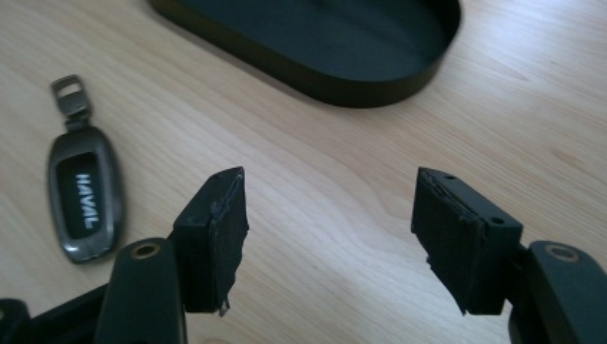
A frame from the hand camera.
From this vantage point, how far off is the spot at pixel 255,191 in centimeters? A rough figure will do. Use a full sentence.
The range from the camera to the spot at pixel 255,191 is 20 cm.
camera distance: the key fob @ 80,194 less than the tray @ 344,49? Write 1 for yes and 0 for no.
1
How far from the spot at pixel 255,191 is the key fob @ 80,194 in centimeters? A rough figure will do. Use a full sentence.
The Euclidean distance from the key fob @ 80,194 to the spot at pixel 255,191 measures 10 cm.
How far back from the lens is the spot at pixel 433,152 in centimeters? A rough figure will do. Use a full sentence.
Judging by eye, the spot at pixel 433,152 is 21 cm from the camera.
